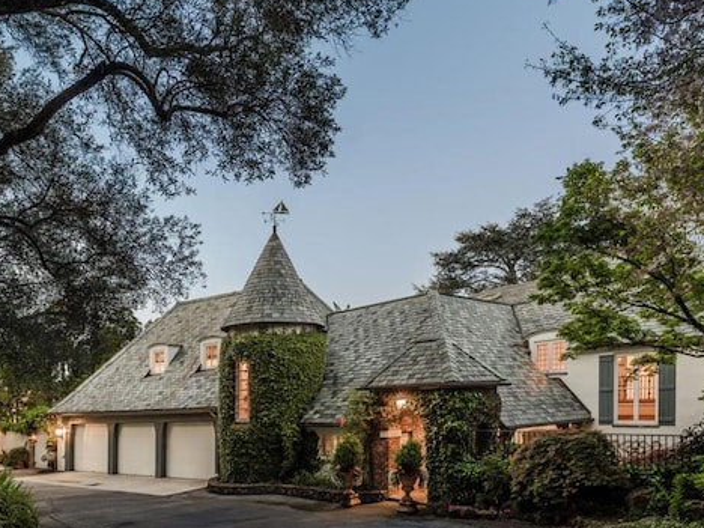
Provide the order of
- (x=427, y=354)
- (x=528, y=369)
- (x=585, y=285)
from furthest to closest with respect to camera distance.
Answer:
(x=528, y=369)
(x=427, y=354)
(x=585, y=285)

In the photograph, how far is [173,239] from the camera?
882 centimetres

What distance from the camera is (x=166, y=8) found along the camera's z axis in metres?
7.05

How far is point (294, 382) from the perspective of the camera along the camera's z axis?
17.4m

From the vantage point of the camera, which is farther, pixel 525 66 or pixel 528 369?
pixel 528 369

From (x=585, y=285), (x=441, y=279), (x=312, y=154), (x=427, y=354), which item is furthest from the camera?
(x=441, y=279)

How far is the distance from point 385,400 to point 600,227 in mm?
7452

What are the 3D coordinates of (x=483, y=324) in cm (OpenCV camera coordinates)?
(431, 198, 1910)

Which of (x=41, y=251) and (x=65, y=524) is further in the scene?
(x=65, y=524)

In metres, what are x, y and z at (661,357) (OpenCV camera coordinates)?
(5.72, 1.73, 10.76)

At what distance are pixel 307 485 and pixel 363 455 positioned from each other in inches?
96.2

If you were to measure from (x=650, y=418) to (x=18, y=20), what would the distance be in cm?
1671

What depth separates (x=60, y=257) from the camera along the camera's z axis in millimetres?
8915

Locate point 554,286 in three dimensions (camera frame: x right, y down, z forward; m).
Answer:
(3.73, 0.42, 10.77)

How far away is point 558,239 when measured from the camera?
10.2 metres

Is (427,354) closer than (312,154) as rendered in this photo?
No

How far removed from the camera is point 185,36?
7178 millimetres

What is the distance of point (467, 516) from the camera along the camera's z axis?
11.9 meters

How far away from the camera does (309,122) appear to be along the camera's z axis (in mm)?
7652

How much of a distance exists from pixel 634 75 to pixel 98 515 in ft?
45.2

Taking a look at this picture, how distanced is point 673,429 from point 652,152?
420 inches

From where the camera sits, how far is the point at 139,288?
28.4 feet

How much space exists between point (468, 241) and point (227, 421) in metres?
23.5
